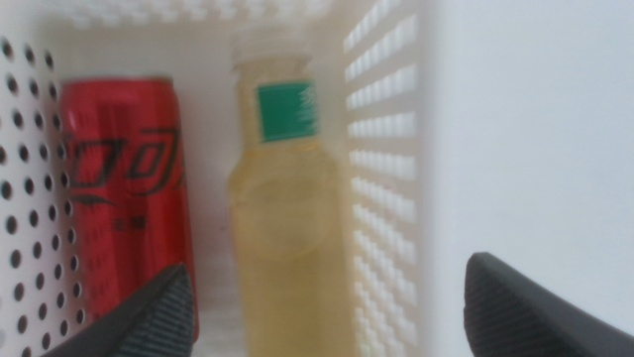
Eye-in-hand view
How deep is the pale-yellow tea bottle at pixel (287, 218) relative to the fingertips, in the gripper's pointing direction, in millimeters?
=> about 87mm
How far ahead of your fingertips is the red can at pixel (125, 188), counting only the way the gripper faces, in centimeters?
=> about 8.8cm
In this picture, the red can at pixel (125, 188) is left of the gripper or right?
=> left
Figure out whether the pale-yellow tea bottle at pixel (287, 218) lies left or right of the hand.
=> left
